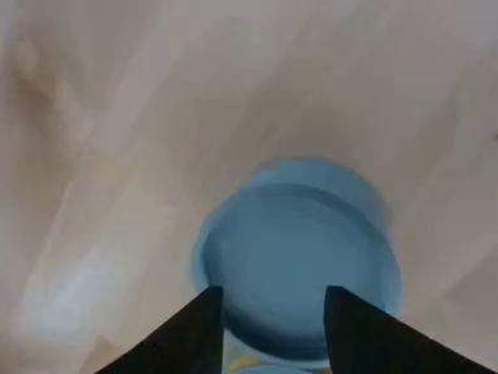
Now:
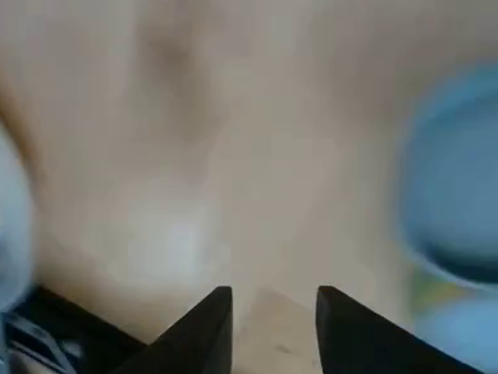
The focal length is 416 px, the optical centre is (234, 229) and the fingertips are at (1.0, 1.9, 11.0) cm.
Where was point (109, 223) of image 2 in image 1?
out of view
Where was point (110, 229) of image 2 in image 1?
out of view
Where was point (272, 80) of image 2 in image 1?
[122, 136]
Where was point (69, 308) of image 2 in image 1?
out of view
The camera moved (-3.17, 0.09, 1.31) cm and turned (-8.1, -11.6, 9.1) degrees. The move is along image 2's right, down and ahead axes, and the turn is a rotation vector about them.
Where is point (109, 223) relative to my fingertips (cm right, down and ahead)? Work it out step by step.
Match in image 1: out of view, so can't triangulate
Depth: about 22.2 cm
Right of the camera = (x - centre x) * depth / focal length = (109 - 234) * 22.2 / 416 = -6.7 cm
Down from the camera = (y - centre y) * depth / focal length = (223 - 229) * 22.2 / 416 = -0.3 cm
Offset = (right, down, depth) - fingertips = (-6.7, -0.3, 22.2) - (1.0, 1.9, 11.0) = (-7.7, -2.2, 11.2) cm
Between the fingers? no
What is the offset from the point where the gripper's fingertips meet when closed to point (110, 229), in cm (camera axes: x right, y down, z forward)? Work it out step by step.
Match in image 1: out of view, so can't triangulate
Depth: about 22.4 cm
Right of the camera = (x - centre x) * depth / focal length = (110 - 234) * 22.4 / 416 = -6.7 cm
Down from the camera = (y - centre y) * depth / focal length = (229 - 229) * 22.4 / 416 = 0.0 cm
Offset = (right, down, depth) - fingertips = (-6.7, 0.0, 22.4) - (1.0, 1.9, 11.0) = (-7.7, -1.9, 11.4) cm
Between the fingers? no
